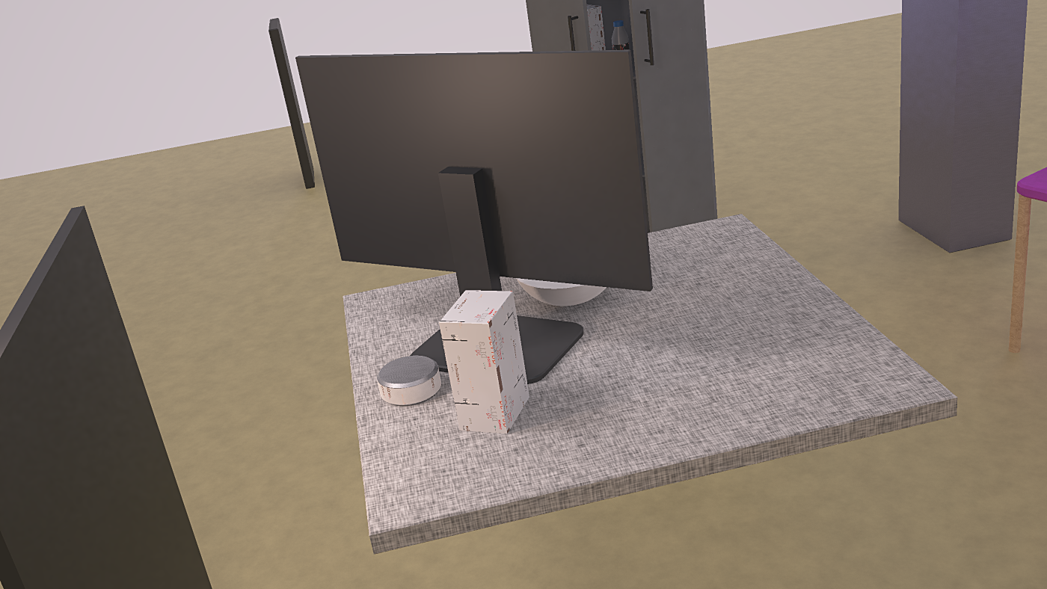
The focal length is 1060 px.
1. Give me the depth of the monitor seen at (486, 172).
~141 centimetres
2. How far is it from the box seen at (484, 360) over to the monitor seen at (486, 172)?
~27 centimetres
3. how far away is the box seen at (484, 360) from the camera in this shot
~129 centimetres
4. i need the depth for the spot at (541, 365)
~145 centimetres
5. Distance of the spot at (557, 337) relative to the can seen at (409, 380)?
~24 centimetres
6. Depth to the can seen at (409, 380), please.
~141 centimetres
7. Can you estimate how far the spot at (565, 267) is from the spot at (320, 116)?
~42 centimetres
